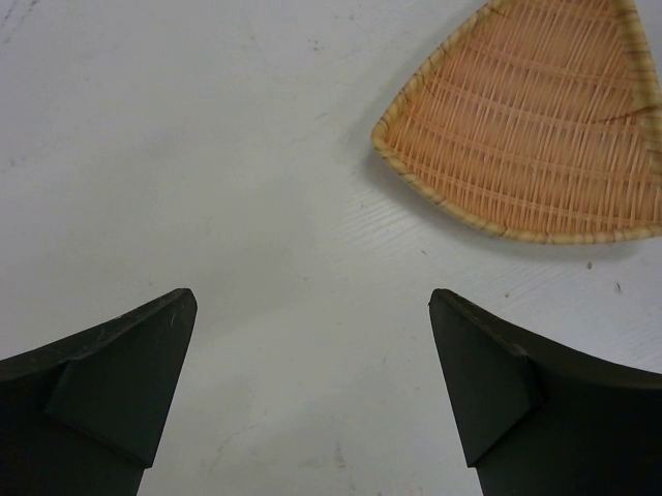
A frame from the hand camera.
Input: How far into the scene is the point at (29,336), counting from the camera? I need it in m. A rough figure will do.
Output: 0.34
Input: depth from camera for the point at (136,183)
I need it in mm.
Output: 357
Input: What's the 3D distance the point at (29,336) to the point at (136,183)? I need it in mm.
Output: 160
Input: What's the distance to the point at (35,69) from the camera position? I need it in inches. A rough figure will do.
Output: 15
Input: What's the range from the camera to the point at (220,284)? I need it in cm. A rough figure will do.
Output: 34
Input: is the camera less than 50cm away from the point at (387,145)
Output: yes
